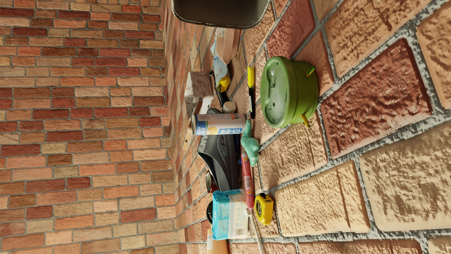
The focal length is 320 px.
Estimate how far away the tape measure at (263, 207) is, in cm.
68.8
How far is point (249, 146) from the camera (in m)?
0.753
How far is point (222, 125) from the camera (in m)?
0.802
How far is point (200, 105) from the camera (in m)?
1.169
